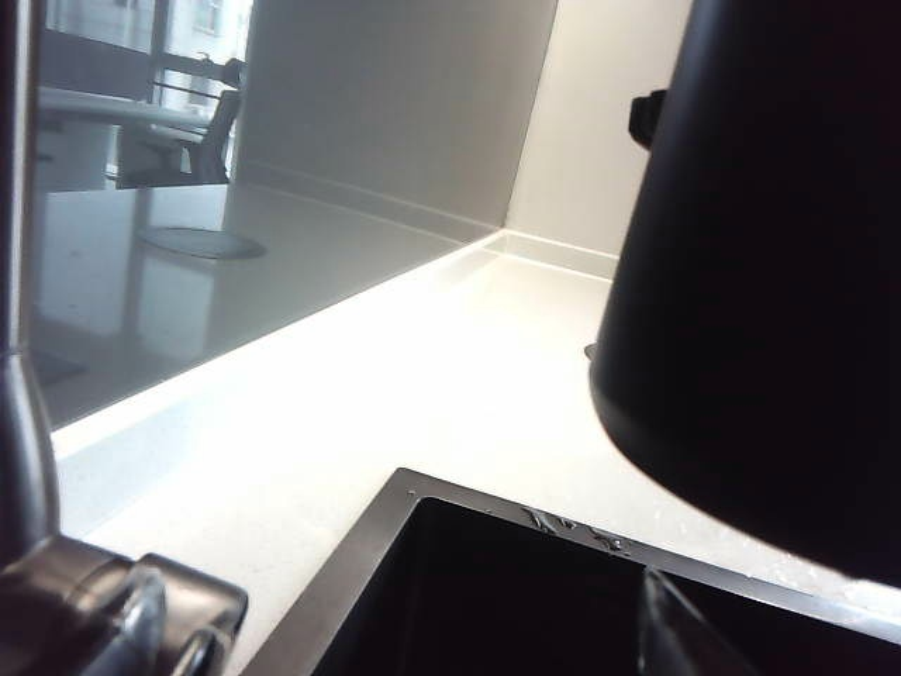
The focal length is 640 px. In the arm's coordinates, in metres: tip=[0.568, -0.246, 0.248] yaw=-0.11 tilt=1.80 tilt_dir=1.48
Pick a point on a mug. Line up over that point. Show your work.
Mug: pixel (760, 282)
Spot straight below the gripper: below the picture
Gap right in the picture ≈ 0.046 m
Gap up in the picture ≈ 0.009 m
Picture right, in the arm's axes = (cos(yaw), sin(yaw)) = (cos(-0.11), sin(-0.11)) = (0.994, -0.110)
Picture up, in the arm's axes = (-sin(yaw), cos(yaw)) = (0.110, 0.994)
Move = gap right · picture right + gap up · picture up = 0.046 · (0.994, -0.110) + 0.009 · (0.110, 0.994) = (0.047, 0.004) m
Target = tip + move = (0.568, -0.246) + (0.047, 0.004) = (0.615, -0.242) m
Length of the move = √(0.047² + 0.004²) = 0.047 m
Lined up before moving (within 0.02 m)? 0.047 ≥ 0.02, so no
